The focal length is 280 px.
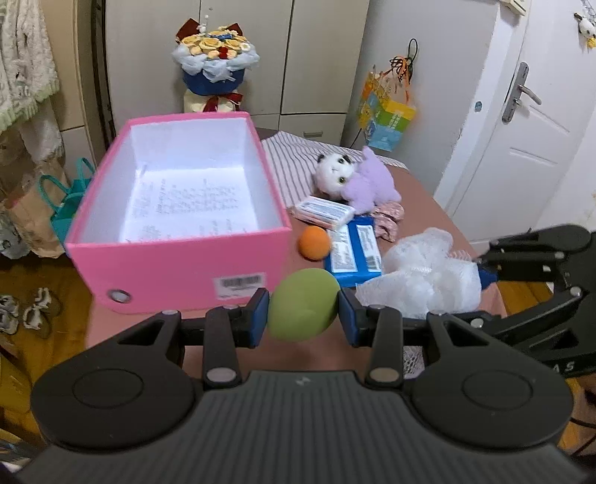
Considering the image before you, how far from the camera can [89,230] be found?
21.9cm

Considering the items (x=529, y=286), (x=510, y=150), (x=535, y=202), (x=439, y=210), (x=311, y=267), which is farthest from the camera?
(x=529, y=286)

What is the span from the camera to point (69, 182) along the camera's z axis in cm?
95.2

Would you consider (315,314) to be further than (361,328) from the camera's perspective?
Yes

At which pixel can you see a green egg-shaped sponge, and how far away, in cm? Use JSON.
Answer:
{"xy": [303, 303], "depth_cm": 13.5}

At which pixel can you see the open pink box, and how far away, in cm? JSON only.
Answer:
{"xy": [179, 257], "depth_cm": 21.1}

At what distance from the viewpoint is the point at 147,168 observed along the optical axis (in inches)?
16.66

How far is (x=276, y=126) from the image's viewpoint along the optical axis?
45.61 inches

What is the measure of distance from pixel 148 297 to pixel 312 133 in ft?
3.820

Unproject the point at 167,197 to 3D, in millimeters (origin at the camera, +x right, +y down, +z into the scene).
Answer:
(-206, -50, 394)

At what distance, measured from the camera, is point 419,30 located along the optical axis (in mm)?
717

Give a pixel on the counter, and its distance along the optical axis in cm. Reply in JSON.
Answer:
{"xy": [417, 194], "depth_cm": 52.9}

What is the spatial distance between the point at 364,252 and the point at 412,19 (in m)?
0.936

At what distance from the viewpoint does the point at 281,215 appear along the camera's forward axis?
0.250m

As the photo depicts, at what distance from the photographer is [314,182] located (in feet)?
1.591

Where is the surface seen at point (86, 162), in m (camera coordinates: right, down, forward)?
(-0.767, -0.239, 0.757)

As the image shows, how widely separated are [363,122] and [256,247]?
0.896 m

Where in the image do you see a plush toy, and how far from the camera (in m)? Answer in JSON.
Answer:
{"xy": [358, 179], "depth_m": 0.392}

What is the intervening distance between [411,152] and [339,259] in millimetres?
723

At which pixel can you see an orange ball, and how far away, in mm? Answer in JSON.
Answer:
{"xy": [315, 243], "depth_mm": 335}

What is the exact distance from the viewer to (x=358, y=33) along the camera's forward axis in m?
0.963
